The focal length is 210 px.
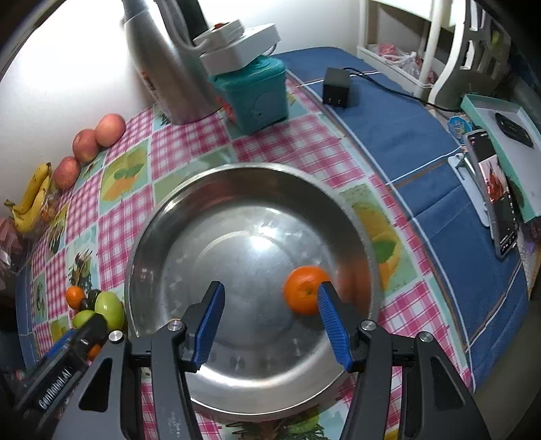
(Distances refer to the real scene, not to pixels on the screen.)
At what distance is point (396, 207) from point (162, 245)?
0.248 meters

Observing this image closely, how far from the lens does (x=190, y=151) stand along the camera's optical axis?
252mm

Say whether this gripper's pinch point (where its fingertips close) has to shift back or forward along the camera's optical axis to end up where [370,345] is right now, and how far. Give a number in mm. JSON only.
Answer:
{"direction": "back", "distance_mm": 67}

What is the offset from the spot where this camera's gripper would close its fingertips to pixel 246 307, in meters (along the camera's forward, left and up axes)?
(0.048, 0.022, -0.030)

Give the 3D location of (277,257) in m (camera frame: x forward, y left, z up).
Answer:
(0.189, -0.007, -0.022)

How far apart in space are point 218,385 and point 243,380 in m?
0.025

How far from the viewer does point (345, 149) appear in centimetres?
21.8

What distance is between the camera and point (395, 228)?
0.179 meters

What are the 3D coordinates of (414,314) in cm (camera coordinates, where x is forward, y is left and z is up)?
(14.7, -13.4, -7.6)

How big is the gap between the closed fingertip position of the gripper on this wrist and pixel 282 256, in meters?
0.061

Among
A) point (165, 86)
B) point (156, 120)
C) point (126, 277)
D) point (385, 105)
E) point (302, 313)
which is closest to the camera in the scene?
point (302, 313)

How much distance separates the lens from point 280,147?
23.2cm

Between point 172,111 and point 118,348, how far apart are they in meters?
0.320

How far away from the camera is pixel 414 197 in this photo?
18.6 centimetres

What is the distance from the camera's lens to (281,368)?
0.500ft

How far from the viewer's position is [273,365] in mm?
155

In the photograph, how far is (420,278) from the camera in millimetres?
159

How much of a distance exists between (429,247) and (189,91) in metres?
0.360

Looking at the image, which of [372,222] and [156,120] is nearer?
[372,222]

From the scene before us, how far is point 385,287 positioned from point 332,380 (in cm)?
9.4

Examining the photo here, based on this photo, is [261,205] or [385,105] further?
[385,105]

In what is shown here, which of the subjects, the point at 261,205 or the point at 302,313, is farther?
the point at 261,205

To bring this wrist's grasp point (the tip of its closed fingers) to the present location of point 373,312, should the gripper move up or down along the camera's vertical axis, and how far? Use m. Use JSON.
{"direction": "down", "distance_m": 0.021}

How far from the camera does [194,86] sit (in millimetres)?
229

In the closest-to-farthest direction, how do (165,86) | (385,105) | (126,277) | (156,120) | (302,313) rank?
(302,313)
(126,277)
(165,86)
(385,105)
(156,120)

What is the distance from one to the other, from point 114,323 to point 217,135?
26.8 cm

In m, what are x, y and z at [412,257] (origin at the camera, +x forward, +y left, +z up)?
(0.167, -0.139, -0.024)
